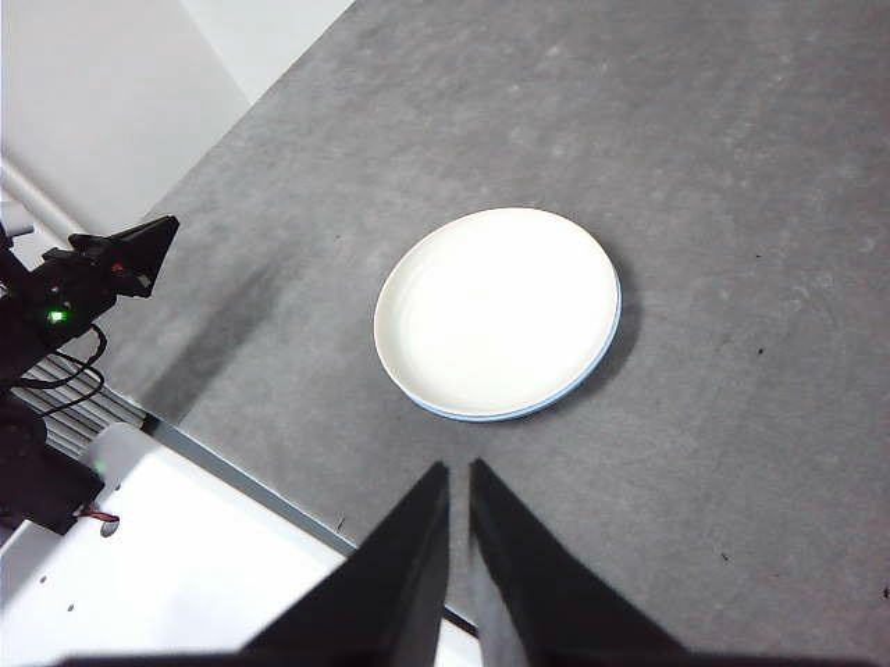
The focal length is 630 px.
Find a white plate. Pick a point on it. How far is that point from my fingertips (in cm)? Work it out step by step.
Where the fingertips would meet: pixel (461, 481), depth ≈ 12.3 cm
White plate: pixel (497, 310), depth ≈ 52.9 cm
Forward = object depth - fingertip depth = 52.9 - 12.3 = 40.6 cm
Right of the fingertips ≈ 3.4 cm
Down from the fingertips ≈ -4.7 cm
Distance = √(forward² + right² + down²) = √(40.6² + 3.4² + (-4.7)²) = 41.0 cm
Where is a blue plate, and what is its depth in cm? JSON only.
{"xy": [581, 373], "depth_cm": 44.9}
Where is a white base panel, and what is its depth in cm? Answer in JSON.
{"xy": [155, 557], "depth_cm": 51.4}
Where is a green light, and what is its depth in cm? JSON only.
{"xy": [57, 316], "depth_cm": 49.1}
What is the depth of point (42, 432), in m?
0.537
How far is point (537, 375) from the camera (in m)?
0.478
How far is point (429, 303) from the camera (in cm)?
56.0
